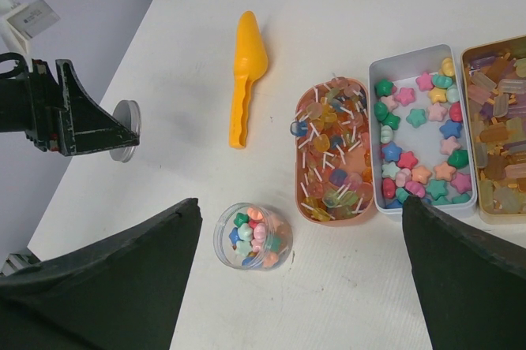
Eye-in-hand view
Q: how far ahead along the gripper direction is the round metal lid
I need it in millimeters. Tell me briefly.
A: I'd say 278 millimeters.
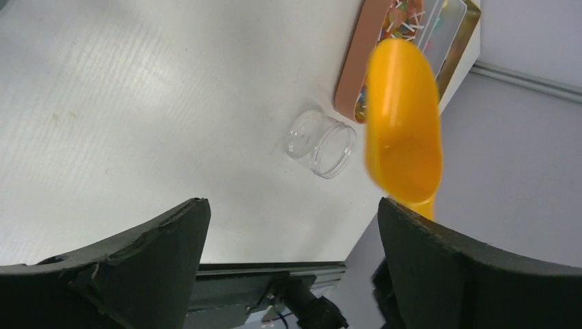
Q: how far ahead along the gripper direction is the yellow scoop
I need it in millimeters. Tell me briefly.
A: I'd say 87 millimeters.
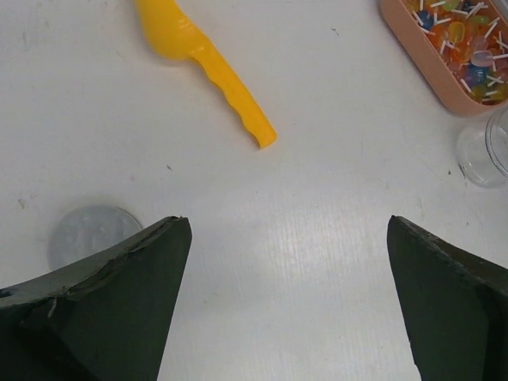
Q: how far ahead along the gripper direction is the yellow scoop
I need it in millimeters. Tell me briefly.
A: I'd say 238 millimeters.
